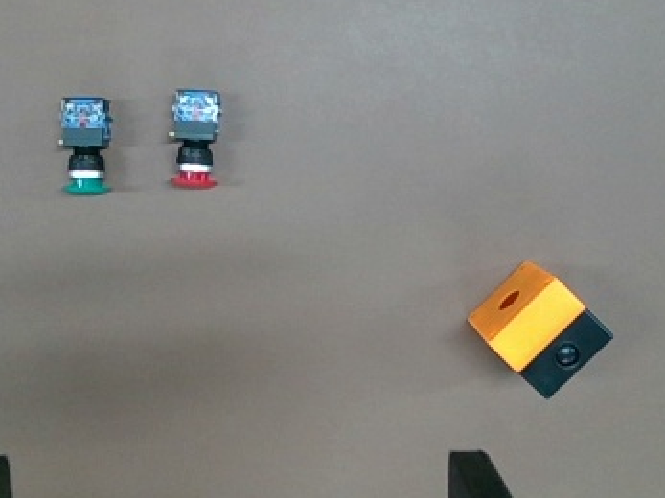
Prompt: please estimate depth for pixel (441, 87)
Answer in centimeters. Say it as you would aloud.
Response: sixty-two centimetres

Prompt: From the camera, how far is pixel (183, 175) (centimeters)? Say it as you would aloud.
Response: sixty centimetres

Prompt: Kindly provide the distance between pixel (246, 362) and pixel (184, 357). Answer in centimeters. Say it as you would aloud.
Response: five centimetres

